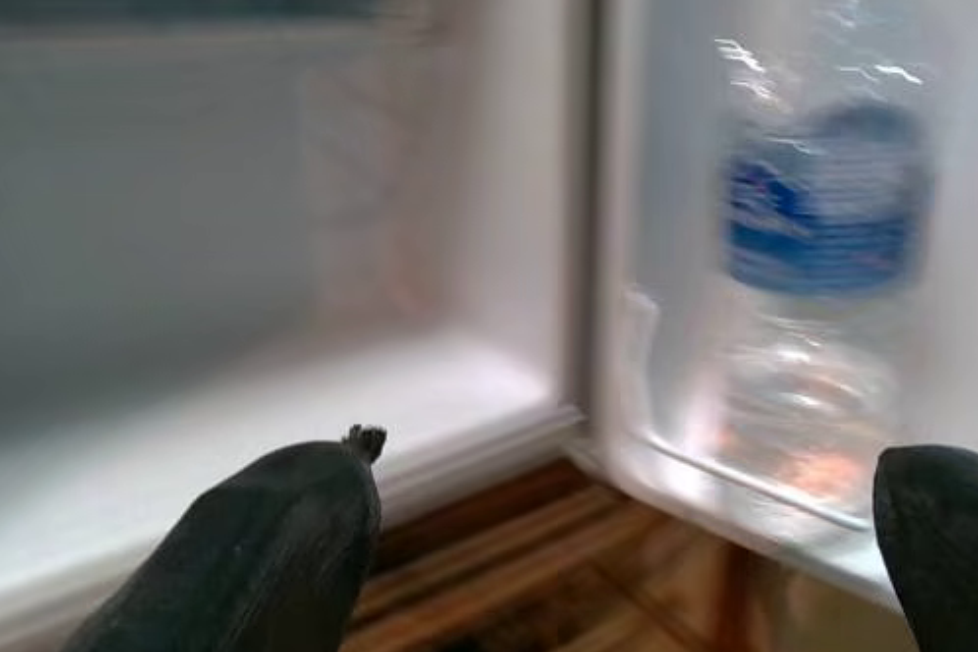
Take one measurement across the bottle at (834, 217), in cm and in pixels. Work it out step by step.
True size: about 6.2 cm
Opposite edges: (723, 219), (926, 216)
Size in pixels = sqrt((926 - 723)^2 + (219 - 216)^2) = 203 px
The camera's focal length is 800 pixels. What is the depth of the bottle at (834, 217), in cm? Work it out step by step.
Depth = focal length * true size / size in pixels = 800 * 6.2 / 203 = 24.4 cm
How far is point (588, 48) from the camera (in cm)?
34.5
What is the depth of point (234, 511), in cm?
7.2
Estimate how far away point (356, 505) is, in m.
0.087
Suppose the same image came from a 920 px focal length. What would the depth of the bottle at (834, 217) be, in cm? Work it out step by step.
Depth = focal length * true size / size in pixels = 920 * 6.2 / 203 = 28.1 cm
